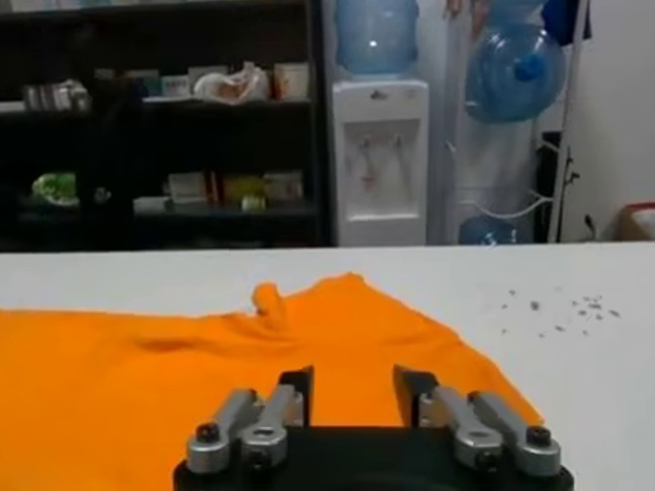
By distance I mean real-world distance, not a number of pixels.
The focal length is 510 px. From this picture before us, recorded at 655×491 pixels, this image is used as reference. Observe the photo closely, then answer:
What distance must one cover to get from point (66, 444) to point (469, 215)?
1.58 meters

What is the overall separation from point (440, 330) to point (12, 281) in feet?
1.65

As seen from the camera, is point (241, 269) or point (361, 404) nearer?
point (361, 404)

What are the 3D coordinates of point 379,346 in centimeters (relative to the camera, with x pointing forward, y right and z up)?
(42.3, 4.4, -8.6)

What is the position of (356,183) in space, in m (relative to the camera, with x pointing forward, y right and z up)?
(1.646, 0.095, 0.199)

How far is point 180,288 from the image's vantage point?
0.56 metres

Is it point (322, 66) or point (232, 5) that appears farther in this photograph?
point (322, 66)

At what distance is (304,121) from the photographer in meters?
1.86

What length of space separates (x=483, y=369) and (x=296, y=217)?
4.639ft

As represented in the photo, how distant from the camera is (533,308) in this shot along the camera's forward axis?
1.570 feet

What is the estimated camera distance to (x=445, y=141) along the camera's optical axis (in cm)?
179.7

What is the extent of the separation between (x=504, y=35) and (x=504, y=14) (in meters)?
0.06

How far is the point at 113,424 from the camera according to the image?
35.9 cm

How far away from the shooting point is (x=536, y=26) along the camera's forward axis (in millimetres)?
1506

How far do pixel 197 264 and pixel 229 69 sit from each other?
1365 millimetres

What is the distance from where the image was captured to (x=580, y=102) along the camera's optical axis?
72.35 inches

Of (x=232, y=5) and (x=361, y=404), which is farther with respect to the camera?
(x=232, y=5)

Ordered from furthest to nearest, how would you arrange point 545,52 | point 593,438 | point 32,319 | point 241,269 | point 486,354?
point 545,52, point 241,269, point 32,319, point 486,354, point 593,438

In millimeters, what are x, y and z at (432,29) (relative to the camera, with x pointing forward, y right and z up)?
(1772, 366, 747)

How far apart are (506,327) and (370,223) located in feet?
4.05

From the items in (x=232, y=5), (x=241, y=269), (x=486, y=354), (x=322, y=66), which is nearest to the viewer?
(x=486, y=354)

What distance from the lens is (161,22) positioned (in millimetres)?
1824

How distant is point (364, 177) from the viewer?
1.64m
